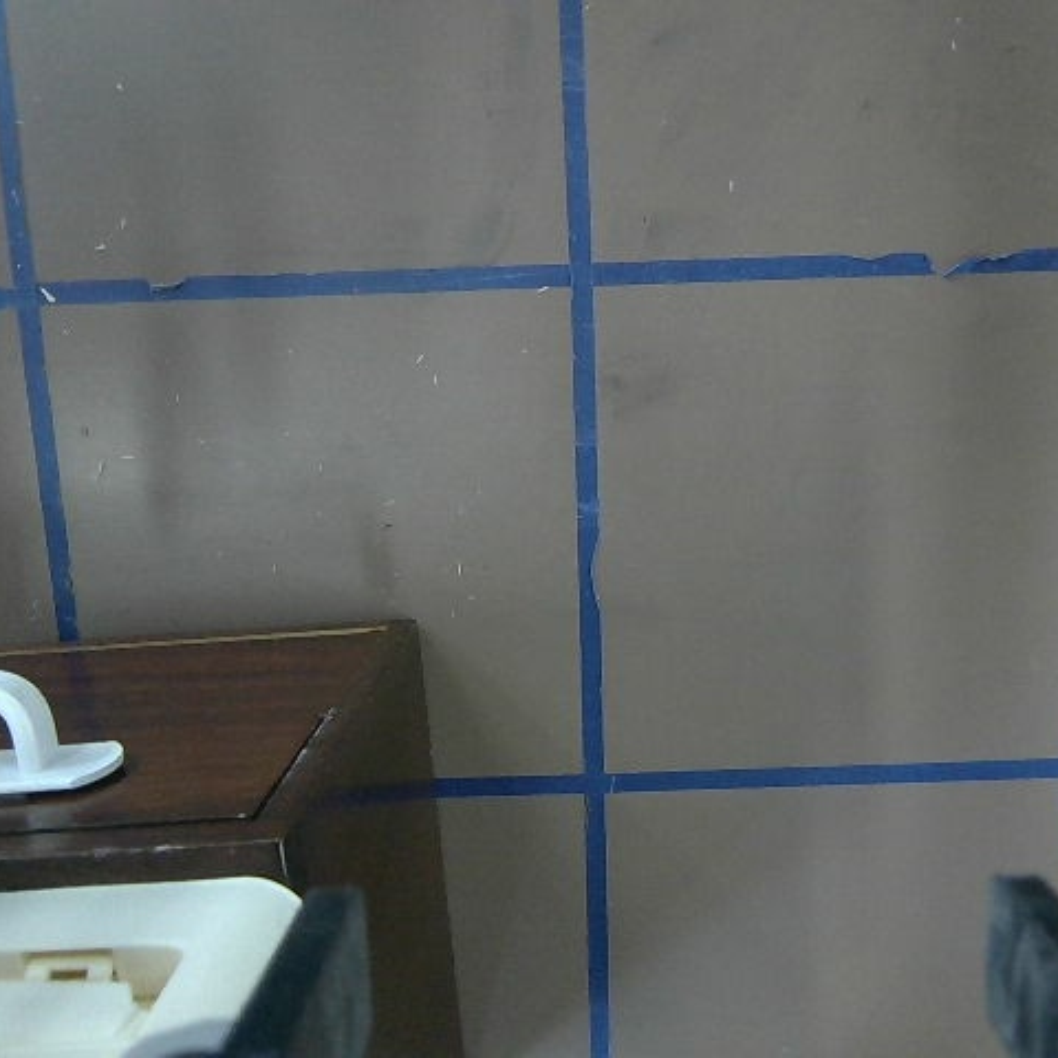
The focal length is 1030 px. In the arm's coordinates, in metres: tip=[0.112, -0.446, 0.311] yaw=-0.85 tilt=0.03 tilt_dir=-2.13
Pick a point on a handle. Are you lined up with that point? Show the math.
Handle: pixel (38, 765)
Spot straight below the gripper: (618, 570)
Offset right in the picture ≈ -0.190 m
Offset up in the picture ≈ -0.033 m
Picture right, in the arm's axes = (cos(yaw), sin(yaw)) = (cos(-0.85), sin(-0.85)) = (0.660, -0.751)
Picture up, in the arm's axes = (-sin(yaw), cos(yaw)) = (0.751, 0.660)
Move = offset right × picture right + offset up × picture up = -0.190 × (0.660, -0.751) + (-0.033) × (0.751, 0.660) = (-0.150, 0.121) m
New position = tip + move = (0.112, -0.446) + (-0.150, 0.121) = (-0.038, -0.325) m
Length of the move = √((-0.150)² + 0.121²) = 0.193 m
Lined up (within 0.02 m)? 0.193 ≥ 0.02, so no
